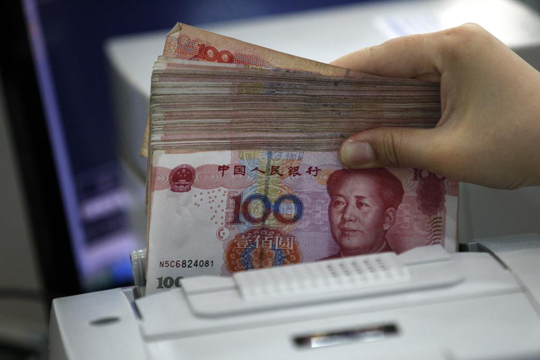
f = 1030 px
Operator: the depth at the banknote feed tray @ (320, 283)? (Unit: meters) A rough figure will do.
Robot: It's roughly 0.46 m from the lens.
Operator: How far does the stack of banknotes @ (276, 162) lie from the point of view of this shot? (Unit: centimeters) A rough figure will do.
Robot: Looks like 52 cm.
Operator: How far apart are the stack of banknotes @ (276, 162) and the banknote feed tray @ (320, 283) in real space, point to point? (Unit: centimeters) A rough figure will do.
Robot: About 8 cm.
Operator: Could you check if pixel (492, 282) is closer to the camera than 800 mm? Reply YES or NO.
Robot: YES
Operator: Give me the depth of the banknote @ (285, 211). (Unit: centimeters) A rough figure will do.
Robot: Depth: 52 cm.
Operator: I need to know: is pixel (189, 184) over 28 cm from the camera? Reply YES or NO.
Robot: YES
